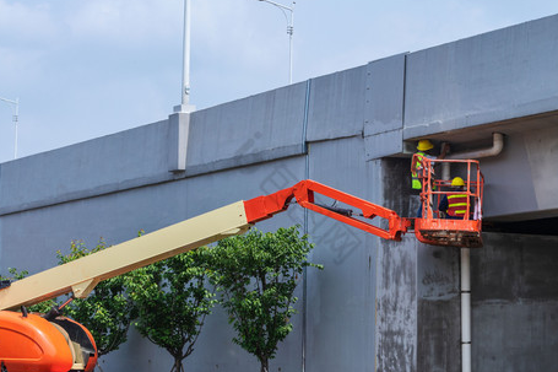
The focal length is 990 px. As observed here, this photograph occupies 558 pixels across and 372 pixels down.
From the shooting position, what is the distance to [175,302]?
22401mm

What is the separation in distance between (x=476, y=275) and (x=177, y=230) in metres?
6.25

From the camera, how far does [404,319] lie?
1915cm

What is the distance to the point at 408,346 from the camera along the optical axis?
747 inches

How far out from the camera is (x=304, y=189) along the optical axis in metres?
17.3

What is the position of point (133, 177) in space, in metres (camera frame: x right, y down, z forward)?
(-3.93, -0.23, 26.75)

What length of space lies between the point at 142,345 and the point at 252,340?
19.9 ft

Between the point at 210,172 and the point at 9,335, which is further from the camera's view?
the point at 210,172

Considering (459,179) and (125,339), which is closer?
(459,179)

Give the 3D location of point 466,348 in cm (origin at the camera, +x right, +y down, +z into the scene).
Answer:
(367, 317, 1933)

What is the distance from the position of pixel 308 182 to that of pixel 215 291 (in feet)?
22.6

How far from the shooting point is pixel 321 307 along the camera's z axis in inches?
820

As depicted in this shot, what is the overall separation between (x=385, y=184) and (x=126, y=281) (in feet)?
21.4

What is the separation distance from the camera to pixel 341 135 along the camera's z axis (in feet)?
68.1

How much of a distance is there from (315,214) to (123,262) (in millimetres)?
4862

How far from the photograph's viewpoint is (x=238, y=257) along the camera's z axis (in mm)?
20602

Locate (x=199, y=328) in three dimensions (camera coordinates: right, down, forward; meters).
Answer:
(-1.94, 3.46, 24.11)

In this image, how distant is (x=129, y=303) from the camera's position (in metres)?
24.7

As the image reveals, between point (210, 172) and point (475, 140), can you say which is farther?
point (210, 172)

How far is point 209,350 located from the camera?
23715mm

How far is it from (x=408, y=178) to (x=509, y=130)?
2.54 m
